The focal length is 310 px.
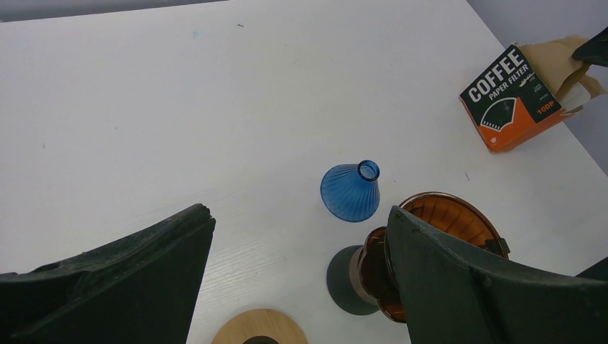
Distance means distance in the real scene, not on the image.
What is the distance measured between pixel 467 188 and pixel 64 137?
24.69 inches

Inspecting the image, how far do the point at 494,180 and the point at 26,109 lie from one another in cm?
74.5

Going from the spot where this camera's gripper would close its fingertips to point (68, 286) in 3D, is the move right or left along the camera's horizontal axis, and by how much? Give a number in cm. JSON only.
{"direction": "left", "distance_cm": 4.4}

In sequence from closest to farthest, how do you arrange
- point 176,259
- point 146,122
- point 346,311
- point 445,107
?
point 176,259, point 346,311, point 146,122, point 445,107

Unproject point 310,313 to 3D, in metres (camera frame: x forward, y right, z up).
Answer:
(0.399, 0.003, -0.178)

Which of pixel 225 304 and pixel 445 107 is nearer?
pixel 225 304

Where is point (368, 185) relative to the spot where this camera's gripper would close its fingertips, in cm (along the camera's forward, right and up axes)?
(26.7, 8.5, 0.2)

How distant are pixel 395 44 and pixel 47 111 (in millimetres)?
619

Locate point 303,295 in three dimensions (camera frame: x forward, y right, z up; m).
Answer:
(0.406, -0.006, -0.157)

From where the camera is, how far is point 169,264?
0.343 feet

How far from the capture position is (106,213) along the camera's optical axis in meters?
0.401

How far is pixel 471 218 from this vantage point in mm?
268

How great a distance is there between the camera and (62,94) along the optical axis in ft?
1.500

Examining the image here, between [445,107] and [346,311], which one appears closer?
[346,311]

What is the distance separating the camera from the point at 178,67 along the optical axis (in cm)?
51.5

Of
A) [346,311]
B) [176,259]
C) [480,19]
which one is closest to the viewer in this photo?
[176,259]

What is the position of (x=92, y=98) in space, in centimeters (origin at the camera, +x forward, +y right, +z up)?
(46.3, -32.5, 11.6)

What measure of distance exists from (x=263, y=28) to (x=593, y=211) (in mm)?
700

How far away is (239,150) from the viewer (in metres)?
0.475

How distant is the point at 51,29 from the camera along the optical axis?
19.63 inches

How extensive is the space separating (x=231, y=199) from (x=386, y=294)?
0.252 meters

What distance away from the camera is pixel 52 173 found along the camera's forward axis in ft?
1.338

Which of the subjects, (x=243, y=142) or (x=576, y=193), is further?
(x=576, y=193)

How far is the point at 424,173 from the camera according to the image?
525 millimetres

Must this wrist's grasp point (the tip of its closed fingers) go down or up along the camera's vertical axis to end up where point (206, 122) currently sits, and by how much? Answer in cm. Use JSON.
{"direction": "up", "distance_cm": 9.9}

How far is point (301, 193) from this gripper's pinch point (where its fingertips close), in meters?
0.316

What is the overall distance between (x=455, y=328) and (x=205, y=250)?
0.105 metres
